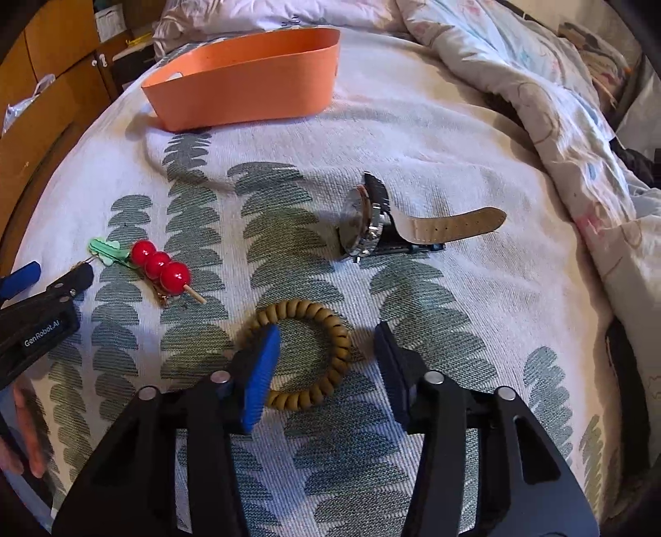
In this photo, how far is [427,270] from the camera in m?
0.137

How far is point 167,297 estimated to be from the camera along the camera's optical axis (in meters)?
0.131

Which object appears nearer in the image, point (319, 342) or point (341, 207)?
point (319, 342)

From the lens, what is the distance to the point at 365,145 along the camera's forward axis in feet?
0.607

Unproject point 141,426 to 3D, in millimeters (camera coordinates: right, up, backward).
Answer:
(-53, -46, -48)

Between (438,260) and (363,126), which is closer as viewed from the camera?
(438,260)

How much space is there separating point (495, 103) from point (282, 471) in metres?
0.488

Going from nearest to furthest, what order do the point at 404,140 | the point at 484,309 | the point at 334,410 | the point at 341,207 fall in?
1. the point at 334,410
2. the point at 484,309
3. the point at 341,207
4. the point at 404,140

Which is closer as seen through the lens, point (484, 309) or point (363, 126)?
point (484, 309)

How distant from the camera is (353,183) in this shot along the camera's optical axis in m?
0.154

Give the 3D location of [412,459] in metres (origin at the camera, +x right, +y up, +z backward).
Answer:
(0.038, -0.086, -0.084)

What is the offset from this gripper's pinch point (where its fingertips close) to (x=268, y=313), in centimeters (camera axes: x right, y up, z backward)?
(-3.0, 1.2, 0.5)

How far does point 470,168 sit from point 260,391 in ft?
0.695

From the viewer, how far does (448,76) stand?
329mm

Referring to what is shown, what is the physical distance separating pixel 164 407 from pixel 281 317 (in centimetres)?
7.3

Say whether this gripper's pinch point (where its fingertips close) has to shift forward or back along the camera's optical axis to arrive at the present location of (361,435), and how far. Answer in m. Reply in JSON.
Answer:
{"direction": "back", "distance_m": 0.037}

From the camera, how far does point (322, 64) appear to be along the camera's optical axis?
0.156 metres

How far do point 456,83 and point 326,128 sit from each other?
0.313 meters

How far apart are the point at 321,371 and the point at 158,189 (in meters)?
0.185

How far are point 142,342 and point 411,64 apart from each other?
52.9 centimetres

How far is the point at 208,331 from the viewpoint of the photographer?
0.124m

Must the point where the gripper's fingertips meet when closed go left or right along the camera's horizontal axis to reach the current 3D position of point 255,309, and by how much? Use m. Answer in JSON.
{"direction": "left", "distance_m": 0.038}

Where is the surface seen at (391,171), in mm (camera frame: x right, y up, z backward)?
(45, 65, -165)

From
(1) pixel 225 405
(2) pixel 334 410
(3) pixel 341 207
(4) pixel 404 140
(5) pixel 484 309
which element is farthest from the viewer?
(4) pixel 404 140

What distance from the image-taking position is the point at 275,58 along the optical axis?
0.460 ft

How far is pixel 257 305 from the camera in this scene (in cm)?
13.0

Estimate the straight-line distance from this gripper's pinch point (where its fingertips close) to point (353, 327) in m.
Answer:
0.017
